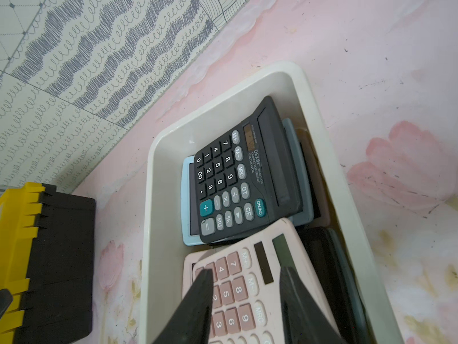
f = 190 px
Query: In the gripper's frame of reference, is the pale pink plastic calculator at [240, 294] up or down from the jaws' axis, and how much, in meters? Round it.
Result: 0.10 m down
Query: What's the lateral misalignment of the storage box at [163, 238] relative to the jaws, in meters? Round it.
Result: 0.10 m to the left
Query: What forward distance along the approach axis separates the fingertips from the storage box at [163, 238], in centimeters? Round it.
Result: 11 cm
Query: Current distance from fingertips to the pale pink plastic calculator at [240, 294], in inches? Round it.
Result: 4 in
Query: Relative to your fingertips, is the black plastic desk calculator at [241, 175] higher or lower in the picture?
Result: higher
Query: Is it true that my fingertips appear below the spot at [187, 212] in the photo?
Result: yes
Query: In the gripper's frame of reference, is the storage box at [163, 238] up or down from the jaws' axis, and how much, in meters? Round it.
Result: 0.08 m down
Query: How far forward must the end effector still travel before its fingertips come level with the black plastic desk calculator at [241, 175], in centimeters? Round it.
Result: 13 cm
